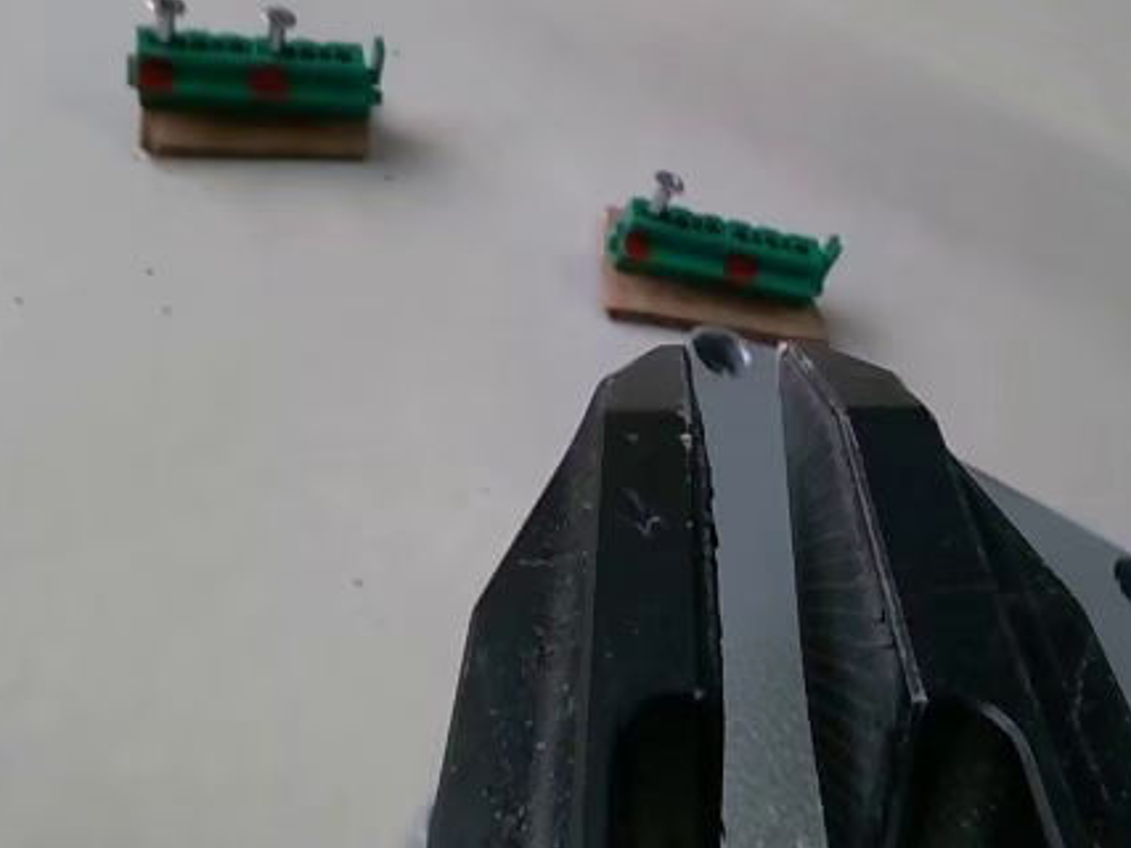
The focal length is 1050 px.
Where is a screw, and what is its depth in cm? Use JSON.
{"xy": [165, 3], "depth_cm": 19.7}
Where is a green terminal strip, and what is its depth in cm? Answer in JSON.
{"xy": [676, 245], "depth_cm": 21.7}
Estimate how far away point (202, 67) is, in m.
0.20
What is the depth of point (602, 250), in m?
0.23
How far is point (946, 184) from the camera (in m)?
0.29
